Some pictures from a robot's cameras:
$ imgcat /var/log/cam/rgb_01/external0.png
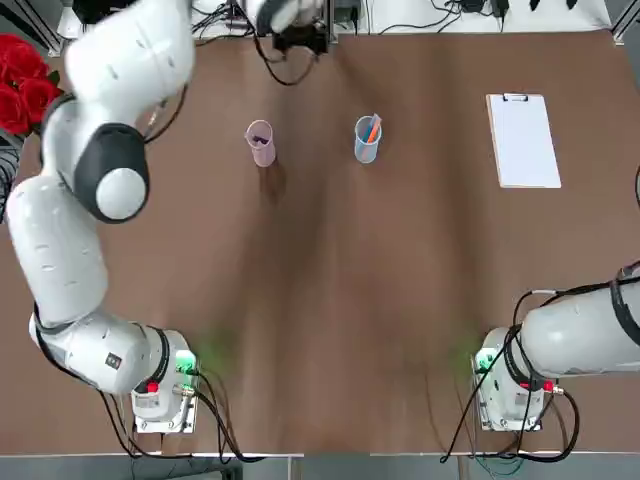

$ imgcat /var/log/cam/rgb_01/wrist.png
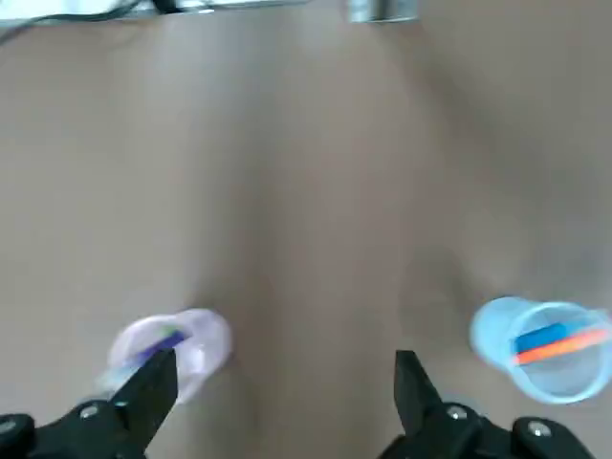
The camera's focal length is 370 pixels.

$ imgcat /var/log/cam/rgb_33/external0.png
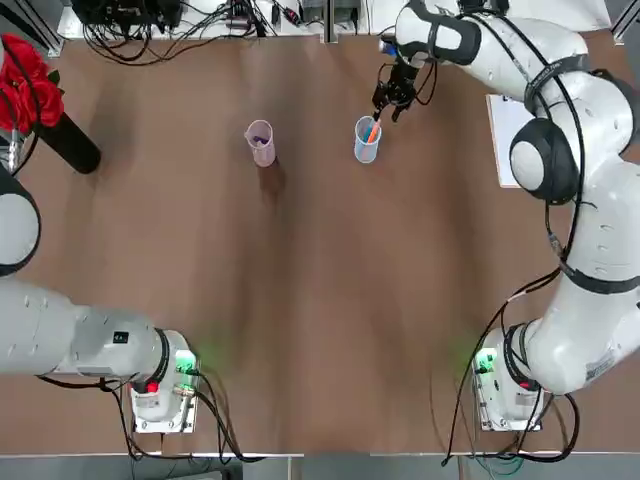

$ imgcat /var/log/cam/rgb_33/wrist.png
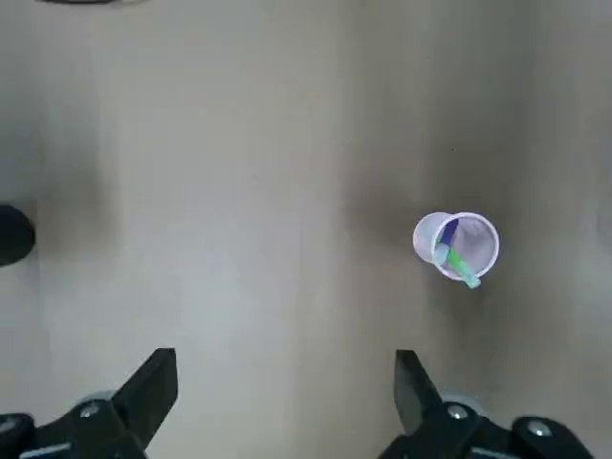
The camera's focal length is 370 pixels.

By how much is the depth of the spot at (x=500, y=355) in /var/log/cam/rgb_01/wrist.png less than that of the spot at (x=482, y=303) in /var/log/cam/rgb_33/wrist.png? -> 7.9 in.
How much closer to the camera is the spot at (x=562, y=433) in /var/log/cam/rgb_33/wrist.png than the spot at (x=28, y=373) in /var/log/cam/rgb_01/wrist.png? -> 15.5 in.
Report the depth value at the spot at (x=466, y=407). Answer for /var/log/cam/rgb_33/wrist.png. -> 3.7 in.
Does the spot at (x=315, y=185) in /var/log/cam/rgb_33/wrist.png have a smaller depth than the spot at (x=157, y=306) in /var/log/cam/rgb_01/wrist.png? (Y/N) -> N.
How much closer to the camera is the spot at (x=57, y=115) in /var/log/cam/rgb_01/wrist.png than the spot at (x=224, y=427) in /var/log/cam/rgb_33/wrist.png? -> 4.3 in.
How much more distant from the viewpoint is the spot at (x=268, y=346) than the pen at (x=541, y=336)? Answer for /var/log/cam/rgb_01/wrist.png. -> 2.5 in.
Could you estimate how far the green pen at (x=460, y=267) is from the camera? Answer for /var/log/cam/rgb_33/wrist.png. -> 19.2 in.
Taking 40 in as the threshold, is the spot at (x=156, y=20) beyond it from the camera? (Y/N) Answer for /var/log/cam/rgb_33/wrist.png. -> N.
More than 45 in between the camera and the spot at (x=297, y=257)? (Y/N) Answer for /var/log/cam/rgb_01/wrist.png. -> N.
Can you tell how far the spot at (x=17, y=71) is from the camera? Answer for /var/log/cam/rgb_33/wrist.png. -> 21.2 in.
